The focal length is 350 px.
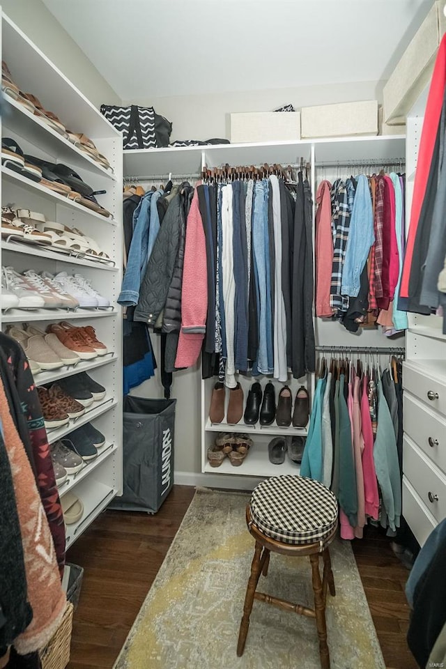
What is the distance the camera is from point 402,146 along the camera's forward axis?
73.1 inches

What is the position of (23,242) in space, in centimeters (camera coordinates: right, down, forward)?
(-73, -34, 128)

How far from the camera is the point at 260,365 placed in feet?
5.90

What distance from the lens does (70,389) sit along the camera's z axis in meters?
1.66

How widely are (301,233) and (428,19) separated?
902mm

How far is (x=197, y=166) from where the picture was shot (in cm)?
216

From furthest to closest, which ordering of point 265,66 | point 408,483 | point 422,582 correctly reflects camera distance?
point 265,66
point 408,483
point 422,582

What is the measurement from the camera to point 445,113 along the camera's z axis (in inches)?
38.8

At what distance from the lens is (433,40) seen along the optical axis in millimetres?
1325

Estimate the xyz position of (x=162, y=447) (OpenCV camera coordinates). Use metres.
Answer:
(-0.36, 0.66, 2.05)

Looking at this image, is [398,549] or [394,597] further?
[398,549]

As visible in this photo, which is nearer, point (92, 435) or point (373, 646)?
point (373, 646)

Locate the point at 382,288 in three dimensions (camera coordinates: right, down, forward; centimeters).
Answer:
(76, -22, 168)

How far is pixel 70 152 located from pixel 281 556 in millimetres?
2150

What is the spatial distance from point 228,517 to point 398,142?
86.6 inches

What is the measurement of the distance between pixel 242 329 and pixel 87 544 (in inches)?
52.2

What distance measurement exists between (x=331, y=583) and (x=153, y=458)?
1052mm

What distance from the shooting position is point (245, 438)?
7.38 ft

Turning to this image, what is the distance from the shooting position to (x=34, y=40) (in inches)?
62.8

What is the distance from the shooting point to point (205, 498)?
218 centimetres

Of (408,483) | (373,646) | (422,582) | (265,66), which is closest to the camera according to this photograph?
(422,582)

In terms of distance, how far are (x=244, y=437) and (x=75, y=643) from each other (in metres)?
1.28

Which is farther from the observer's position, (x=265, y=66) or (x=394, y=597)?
(x=265, y=66)
